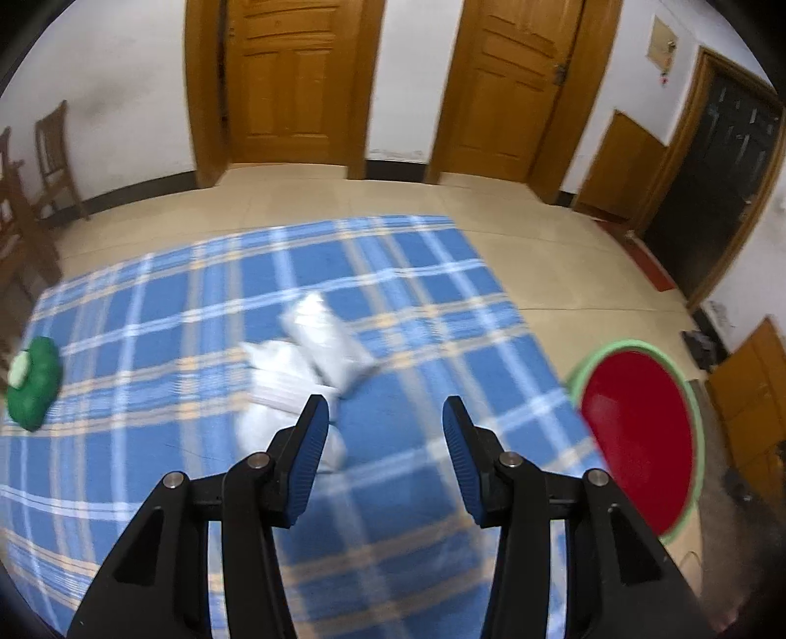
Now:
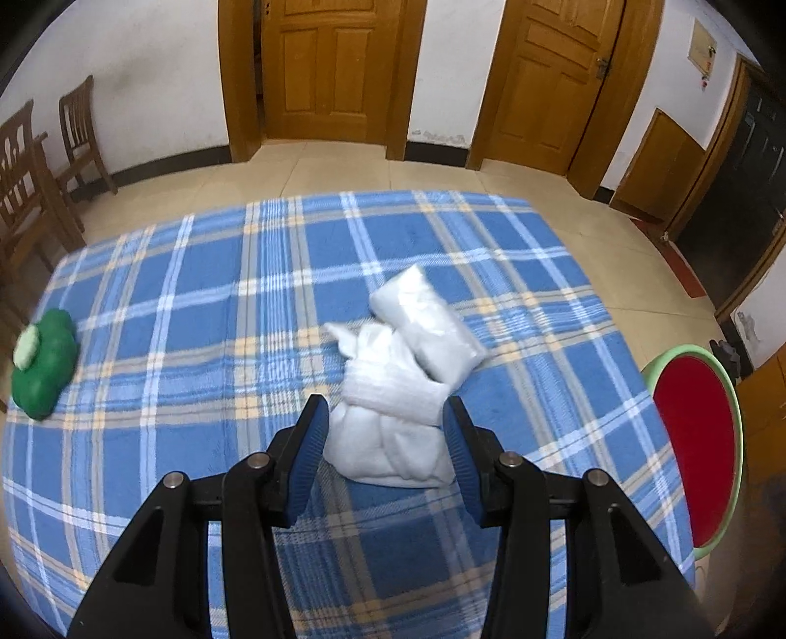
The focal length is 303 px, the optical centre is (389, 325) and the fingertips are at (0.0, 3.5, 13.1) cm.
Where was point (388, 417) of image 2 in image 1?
[277, 411]
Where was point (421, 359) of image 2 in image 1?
[318, 368]
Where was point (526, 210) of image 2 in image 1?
[447, 227]
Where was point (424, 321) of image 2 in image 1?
[316, 337]
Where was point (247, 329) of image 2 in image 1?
[190, 349]
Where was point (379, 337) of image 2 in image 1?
[280, 352]
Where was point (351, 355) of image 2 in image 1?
[259, 366]
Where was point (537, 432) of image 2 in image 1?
[428, 430]
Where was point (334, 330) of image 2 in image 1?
[249, 348]
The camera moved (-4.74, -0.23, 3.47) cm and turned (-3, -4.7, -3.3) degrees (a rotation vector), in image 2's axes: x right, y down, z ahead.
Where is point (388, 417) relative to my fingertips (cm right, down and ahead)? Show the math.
In image 1: (277, 411)
Lens distortion: too large to triangulate
Estimated depth ≈ 11.9 cm
Right of the camera ≈ 0.0 cm
Down from the camera ≈ 3.8 cm
Offset = (right, down, depth) - fingertips = (0.0, 3.8, 11.9) - (0.0, 3.5, 13.1) = (0.0, 0.3, -1.2) cm
Between the fingers? yes
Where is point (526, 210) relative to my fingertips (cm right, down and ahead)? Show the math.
In image 1: (447, 227)
Lens distortion: too large to triangulate
Estimated depth ≈ 28.2 cm
Right of the camera ≈ 14.7 cm
Down from the camera ≈ -12.2 cm
Offset = (right, down, depth) - fingertips = (14.7, -12.2, 28.2) - (0.0, 3.5, 13.1) = (14.7, -15.7, 15.1) cm
Between the fingers? no
